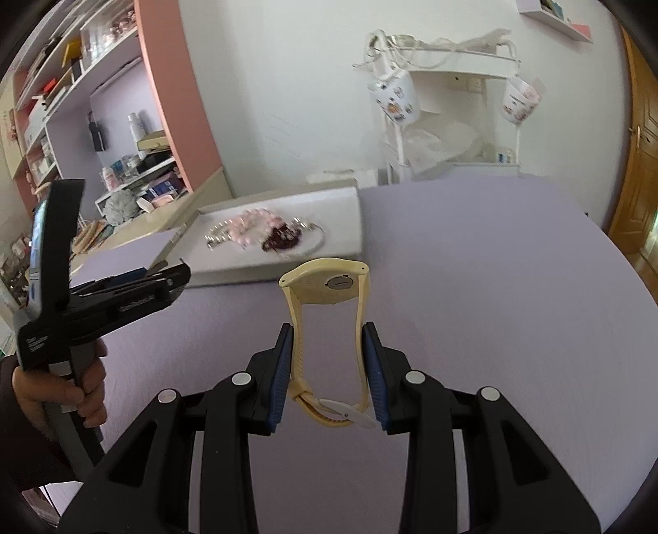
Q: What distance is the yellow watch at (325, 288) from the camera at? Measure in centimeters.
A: Looks like 13 cm.
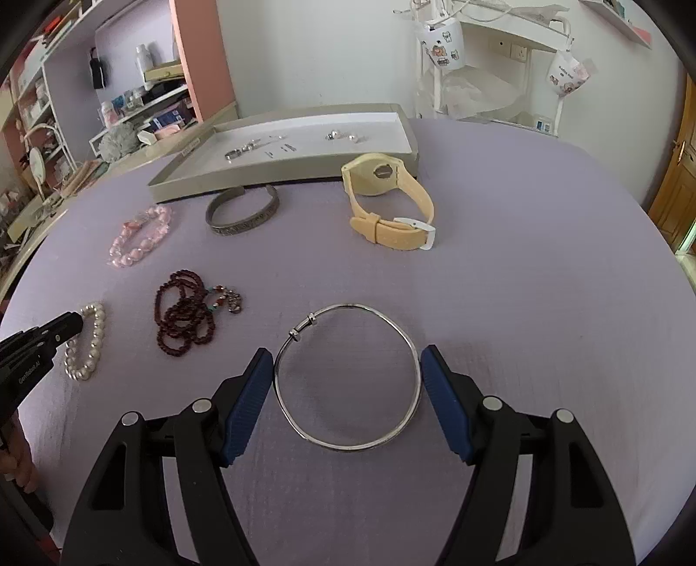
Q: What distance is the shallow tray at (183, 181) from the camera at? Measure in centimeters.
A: Looks like 23 cm.
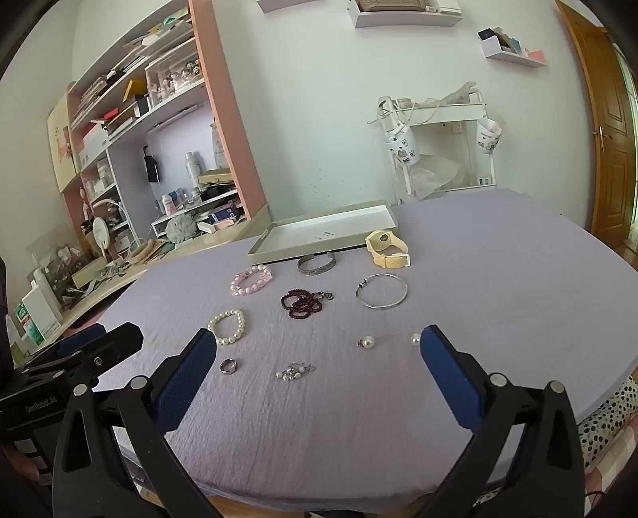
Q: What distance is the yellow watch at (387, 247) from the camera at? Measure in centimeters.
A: Looks like 42 cm.
